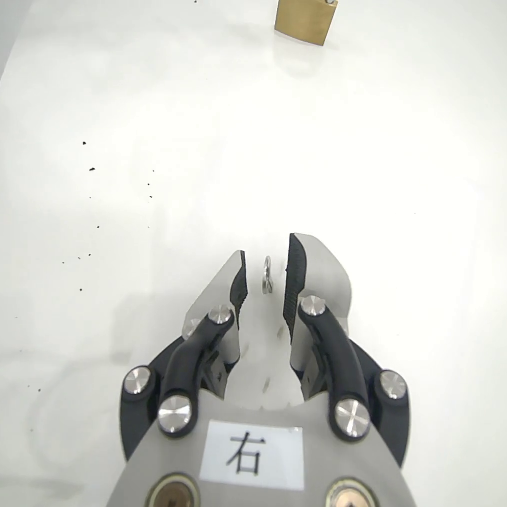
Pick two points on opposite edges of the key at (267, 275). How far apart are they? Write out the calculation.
Actual span ≈ 2.3 cm
Opposite edges: (267, 256), (267, 293)
Span in the image = 293 − 256 = 37 px
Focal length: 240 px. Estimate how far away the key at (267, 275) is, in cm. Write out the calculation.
Depth = focal length × actual span / span in the image = 240 × 2.3 / 37 = 14.9 cm
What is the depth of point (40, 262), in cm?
14.0
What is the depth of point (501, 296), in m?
0.15
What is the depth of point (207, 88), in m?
0.17
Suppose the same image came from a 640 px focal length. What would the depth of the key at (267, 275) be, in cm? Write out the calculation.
Depth = focal length × actual span / span in the image = 640 × 2.3 / 37 = 39.8 cm
